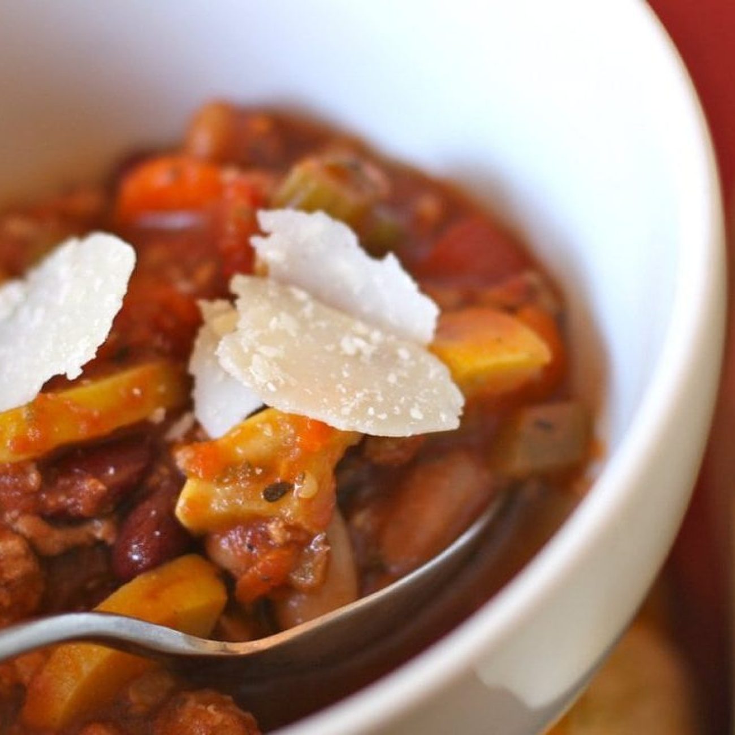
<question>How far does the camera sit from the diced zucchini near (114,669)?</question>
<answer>~19 cm</answer>
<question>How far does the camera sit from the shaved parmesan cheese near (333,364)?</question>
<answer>~20 cm</answer>
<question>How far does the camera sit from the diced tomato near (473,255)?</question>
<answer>~24 cm</answer>
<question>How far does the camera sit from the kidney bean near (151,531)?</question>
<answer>~20 cm</answer>
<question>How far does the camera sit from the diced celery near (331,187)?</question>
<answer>~23 cm</answer>
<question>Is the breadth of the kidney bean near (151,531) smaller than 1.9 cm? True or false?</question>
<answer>true</answer>
